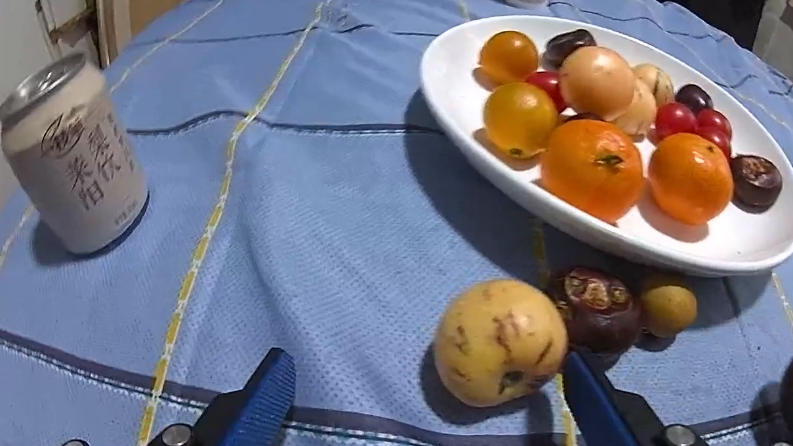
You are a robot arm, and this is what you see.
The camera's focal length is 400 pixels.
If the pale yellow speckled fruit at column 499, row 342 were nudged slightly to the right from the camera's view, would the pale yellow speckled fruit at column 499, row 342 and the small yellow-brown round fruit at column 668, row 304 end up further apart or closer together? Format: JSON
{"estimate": "closer together"}
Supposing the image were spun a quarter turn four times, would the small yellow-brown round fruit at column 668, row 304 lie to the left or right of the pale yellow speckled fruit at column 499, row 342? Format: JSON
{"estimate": "right"}
